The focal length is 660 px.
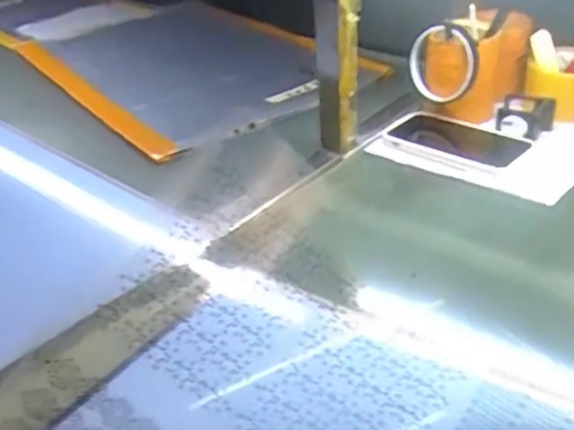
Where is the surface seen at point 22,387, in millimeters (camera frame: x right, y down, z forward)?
(-150, 98, 373)

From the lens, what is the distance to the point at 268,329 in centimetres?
41.0

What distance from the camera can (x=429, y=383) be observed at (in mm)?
414

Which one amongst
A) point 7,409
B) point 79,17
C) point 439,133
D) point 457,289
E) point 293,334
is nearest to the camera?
point 7,409

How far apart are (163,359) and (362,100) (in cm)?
55.7

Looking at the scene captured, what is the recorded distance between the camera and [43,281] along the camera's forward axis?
42.56 inches

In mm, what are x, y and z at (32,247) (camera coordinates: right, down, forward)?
(-398, 52, 1028)

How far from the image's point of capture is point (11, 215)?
0.981 m

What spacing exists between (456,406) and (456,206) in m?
0.299

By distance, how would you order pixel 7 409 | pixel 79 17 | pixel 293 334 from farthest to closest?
pixel 79 17 → pixel 293 334 → pixel 7 409

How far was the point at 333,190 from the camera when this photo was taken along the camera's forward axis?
69.1 centimetres

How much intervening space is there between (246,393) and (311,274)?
0.084 meters

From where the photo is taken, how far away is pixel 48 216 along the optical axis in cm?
100.2

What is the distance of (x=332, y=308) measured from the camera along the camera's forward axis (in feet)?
1.385

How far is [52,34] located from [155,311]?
0.942 metres

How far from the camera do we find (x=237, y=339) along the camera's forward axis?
1.333 ft

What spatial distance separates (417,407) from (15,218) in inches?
30.19

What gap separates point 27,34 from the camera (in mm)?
1212

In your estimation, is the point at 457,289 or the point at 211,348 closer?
the point at 211,348

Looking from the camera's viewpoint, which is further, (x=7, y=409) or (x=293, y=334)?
(x=293, y=334)

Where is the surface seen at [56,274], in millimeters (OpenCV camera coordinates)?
(-378, 97, 1076)

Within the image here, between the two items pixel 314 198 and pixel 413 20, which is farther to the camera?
pixel 413 20

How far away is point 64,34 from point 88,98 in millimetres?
183
